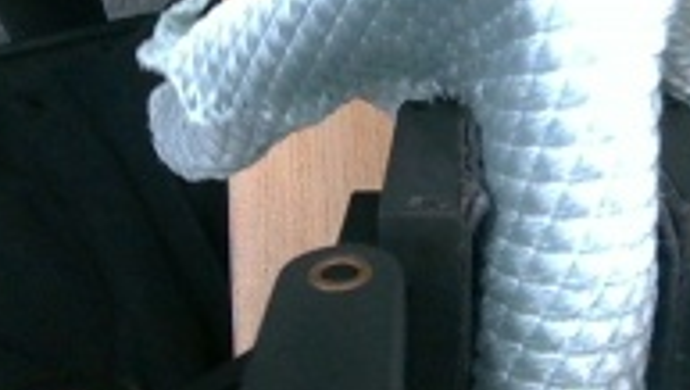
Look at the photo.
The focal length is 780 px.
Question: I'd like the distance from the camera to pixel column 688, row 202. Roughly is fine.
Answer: Depth: 7 cm.

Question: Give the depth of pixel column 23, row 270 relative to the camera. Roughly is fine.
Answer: Roughly 27 cm.

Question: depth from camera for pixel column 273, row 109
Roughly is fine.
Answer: Close to 10 cm.

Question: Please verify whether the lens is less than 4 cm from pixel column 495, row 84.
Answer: Nope

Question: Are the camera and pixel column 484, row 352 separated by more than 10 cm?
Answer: Nope

